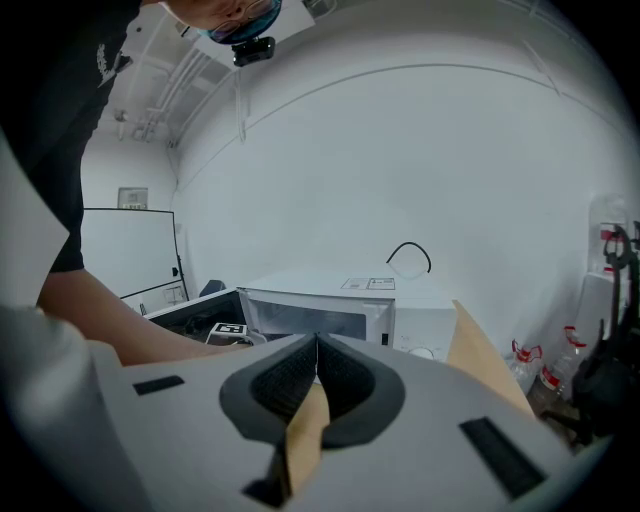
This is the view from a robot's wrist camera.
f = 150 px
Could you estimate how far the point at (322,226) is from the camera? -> 0.786 meters
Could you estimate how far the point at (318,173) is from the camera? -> 0.751 meters
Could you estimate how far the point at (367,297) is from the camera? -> 0.207 meters
